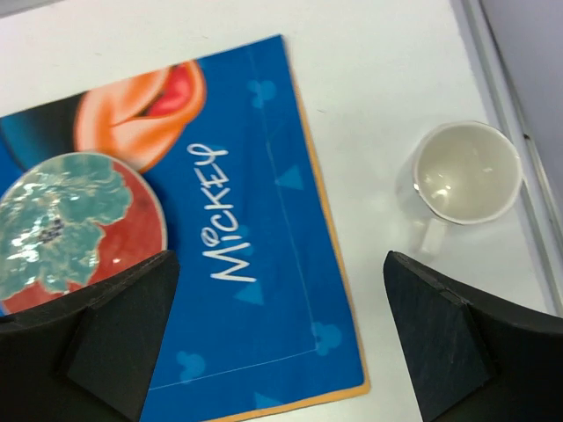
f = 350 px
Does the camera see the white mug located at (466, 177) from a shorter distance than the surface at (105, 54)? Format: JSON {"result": true}
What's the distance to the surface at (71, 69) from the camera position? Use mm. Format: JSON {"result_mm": 443}
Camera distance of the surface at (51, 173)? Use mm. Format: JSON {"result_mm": 407}
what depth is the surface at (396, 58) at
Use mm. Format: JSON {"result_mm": 400}
